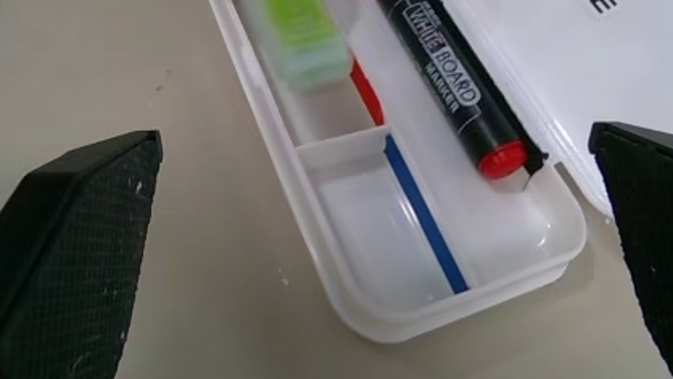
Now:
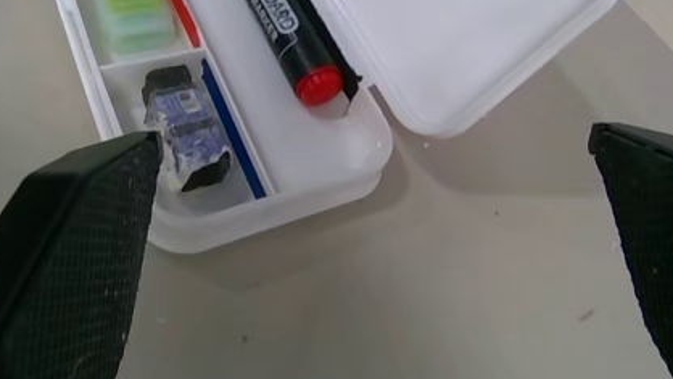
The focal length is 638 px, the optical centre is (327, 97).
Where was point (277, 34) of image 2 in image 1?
[458, 106]
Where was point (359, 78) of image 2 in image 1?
[545, 155]
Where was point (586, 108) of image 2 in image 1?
out of view
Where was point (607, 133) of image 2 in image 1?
on the gripper
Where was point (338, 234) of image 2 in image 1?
[534, 321]
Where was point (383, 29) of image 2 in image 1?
[567, 102]
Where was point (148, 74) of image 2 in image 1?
[337, 156]
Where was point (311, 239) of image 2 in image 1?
[507, 327]
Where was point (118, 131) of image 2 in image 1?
[315, 217]
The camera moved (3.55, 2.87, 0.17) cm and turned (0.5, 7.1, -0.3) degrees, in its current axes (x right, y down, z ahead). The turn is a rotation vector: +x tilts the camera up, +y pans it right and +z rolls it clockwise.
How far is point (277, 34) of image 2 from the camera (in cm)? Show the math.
Same point in image 1: (458, 106)
Lens distortion: small
Without the rotation = (458, 106) rotated by (-0.5, -7.1, 0.3) degrees = (377, 112)
Parallax in x = 377 - 277 = 100 px
Pixels from centre = 377 - 327 = 50 px
Depth = (focal length * move right - pixels from centre * move ahead) / parallax = (638 * 3.55 - 50 * 0.17) / 100 = (2264.9 - 8.5) / 100 = 2256.4 / 100 = 22.6 cm
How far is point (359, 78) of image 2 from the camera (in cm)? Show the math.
Same point in image 1: (545, 155)
Lens distortion: small
Without the rotation = (545, 155) rotated by (-0.5, -7.1, 0.3) degrees = (460, 159)
Parallax in x = 460 - 359 = 101 px
Pixels from centre = 460 - 327 = 133 px
Depth = (focal length * move right - pixels from centre * move ahead) / parallax = (638 * 3.55 - 133 * 0.17) / 101 = (2264.9 - 22.61) / 101 = 2242.29 / 101 = 22.2 cm
